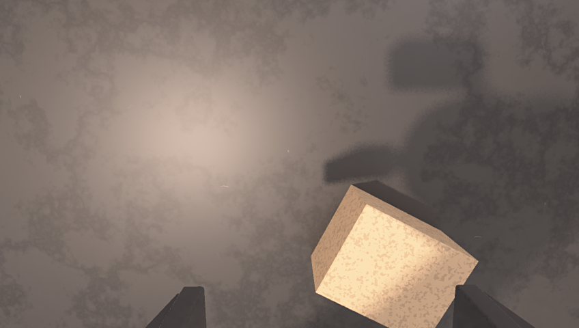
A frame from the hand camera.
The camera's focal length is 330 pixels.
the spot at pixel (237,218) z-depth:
29 cm
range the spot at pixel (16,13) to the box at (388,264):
34 cm
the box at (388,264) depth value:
23 cm
